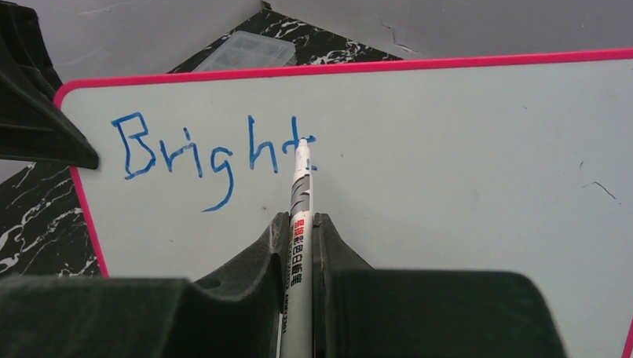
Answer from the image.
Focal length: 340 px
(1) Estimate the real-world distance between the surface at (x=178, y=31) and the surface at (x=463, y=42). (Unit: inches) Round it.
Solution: Roughly 22 inches in a straight line.
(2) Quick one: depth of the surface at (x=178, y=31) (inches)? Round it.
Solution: I'd estimate 28 inches.
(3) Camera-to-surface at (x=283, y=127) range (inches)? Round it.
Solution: Roughly 9 inches.
